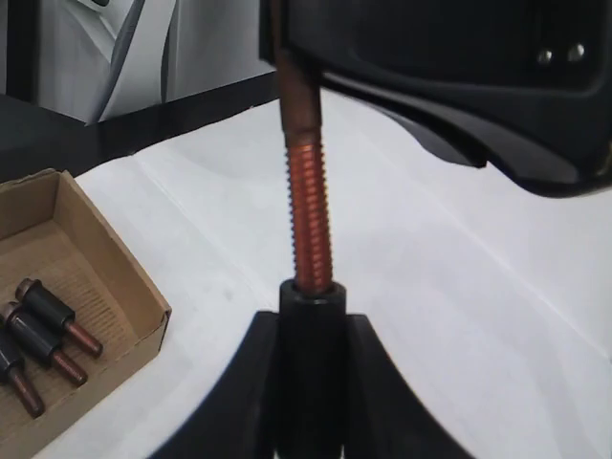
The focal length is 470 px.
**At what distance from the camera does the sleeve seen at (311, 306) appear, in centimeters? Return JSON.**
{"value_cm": 10.2}

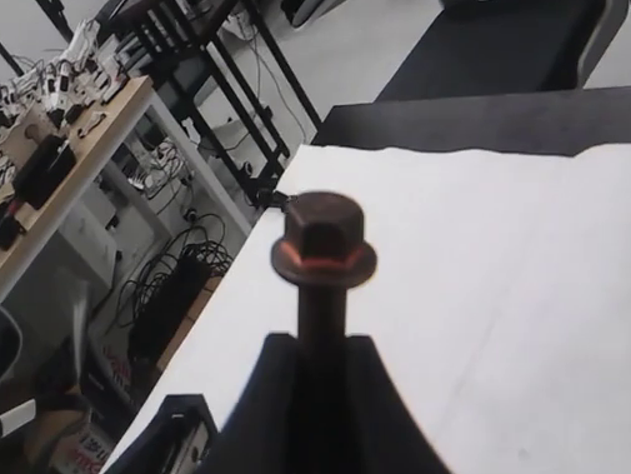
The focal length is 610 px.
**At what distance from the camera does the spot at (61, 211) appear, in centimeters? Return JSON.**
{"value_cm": 125.5}

